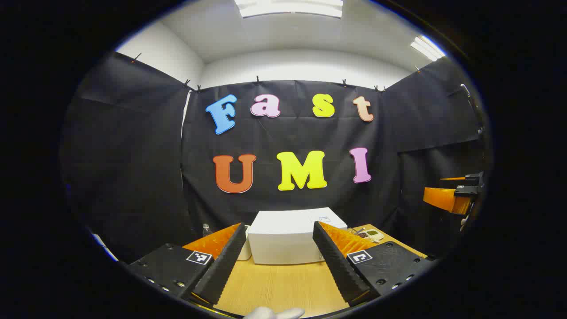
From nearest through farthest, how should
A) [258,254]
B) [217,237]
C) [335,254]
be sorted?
1. [335,254]
2. [217,237]
3. [258,254]

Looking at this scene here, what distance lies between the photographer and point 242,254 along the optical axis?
1.577 feet

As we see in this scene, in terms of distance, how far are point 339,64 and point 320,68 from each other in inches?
9.76

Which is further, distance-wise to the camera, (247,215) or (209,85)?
(209,85)

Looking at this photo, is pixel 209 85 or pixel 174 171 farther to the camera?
pixel 209 85

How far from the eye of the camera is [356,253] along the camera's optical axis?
66mm

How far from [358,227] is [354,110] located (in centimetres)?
101.8

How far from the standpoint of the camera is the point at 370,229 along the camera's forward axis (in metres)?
0.689

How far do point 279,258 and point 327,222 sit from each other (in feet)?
0.870

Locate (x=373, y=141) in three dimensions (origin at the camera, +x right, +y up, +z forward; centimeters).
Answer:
(69.1, 17.4, 90.2)

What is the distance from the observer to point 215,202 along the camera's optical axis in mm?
835

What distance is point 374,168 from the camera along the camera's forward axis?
0.902 meters

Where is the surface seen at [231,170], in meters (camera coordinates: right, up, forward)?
(-0.337, -0.071, 0.890)

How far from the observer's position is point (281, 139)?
94.1cm

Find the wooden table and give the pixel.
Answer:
(283, 283)

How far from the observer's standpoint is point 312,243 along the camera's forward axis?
454 mm

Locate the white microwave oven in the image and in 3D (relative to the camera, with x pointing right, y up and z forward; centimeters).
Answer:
[288, 237], at (2.3, -32.3, 45.6)

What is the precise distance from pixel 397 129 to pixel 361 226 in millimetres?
892

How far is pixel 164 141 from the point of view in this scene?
0.666 meters
